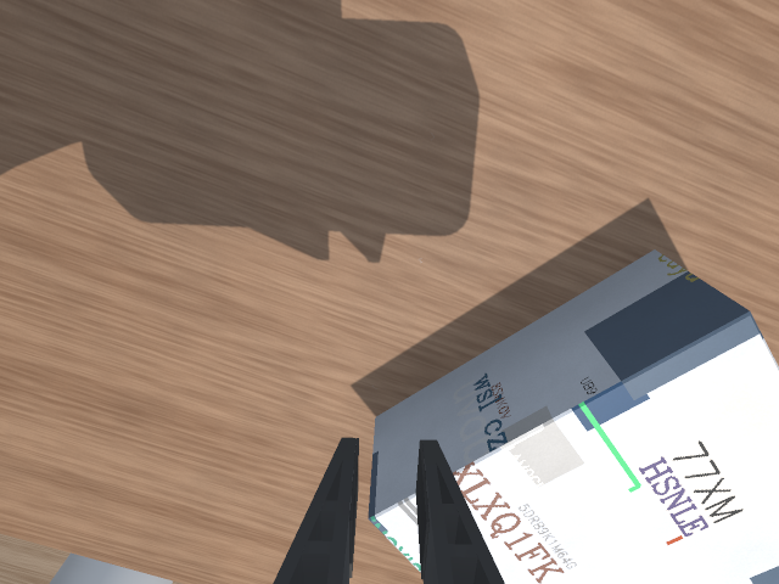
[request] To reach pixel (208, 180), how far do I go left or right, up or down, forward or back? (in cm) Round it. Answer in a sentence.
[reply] Move 7 cm to the left, 5 cm up and 10 cm forward.
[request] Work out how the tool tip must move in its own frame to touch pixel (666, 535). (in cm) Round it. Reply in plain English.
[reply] About 10 cm to the right, 6 cm down and 3 cm forward.
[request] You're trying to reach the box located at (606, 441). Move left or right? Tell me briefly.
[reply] From what I can see, right.
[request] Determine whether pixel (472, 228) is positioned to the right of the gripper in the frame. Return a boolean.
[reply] true
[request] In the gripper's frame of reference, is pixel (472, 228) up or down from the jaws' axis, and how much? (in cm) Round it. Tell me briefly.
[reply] A correction of 3 cm up.
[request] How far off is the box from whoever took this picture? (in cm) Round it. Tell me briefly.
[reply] Maybe 17 cm.
